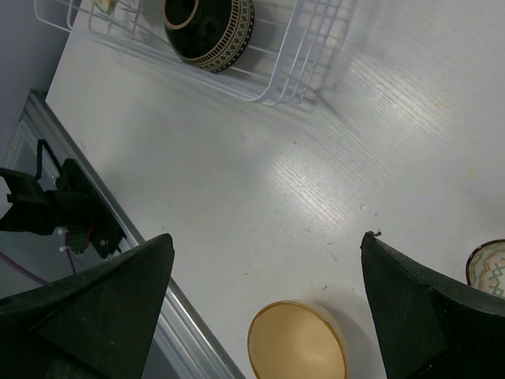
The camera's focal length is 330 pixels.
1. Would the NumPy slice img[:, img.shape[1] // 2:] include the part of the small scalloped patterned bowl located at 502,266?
Yes
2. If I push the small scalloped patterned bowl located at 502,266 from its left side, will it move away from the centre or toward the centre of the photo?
Away from the centre
